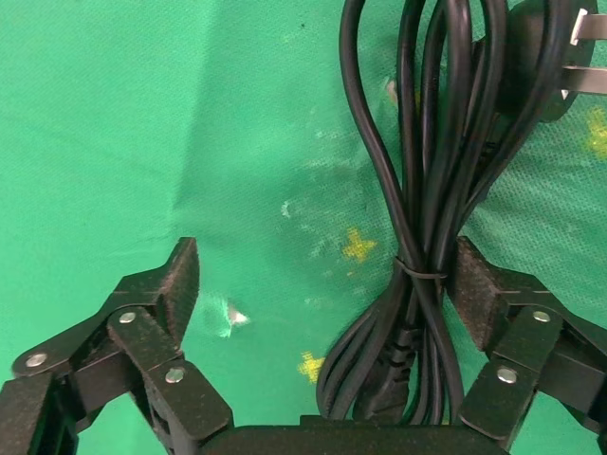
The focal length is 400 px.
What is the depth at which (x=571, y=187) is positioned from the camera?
0.573 feet

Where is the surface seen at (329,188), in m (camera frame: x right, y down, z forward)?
(0.012, -0.018, 0.184)

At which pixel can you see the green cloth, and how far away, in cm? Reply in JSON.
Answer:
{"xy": [35, 114], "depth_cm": 19.5}

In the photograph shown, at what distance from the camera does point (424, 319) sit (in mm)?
163

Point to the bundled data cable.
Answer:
(425, 190)

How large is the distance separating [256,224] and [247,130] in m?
0.04

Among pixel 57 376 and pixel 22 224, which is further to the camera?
pixel 22 224

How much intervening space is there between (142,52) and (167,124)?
32 millimetres

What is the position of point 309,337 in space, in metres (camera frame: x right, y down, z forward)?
(0.003, 0.055, 0.203)

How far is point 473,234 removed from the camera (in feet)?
0.60

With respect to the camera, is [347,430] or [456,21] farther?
[456,21]

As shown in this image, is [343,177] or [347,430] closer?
[347,430]

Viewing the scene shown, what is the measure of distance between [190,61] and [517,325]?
0.16 meters

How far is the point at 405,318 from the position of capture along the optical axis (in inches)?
6.46

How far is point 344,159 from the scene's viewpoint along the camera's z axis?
18.0cm

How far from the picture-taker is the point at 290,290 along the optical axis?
0.651ft

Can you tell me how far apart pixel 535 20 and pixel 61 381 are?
157 millimetres

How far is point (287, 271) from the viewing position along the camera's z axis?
19.6 cm

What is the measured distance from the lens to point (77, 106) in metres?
0.19
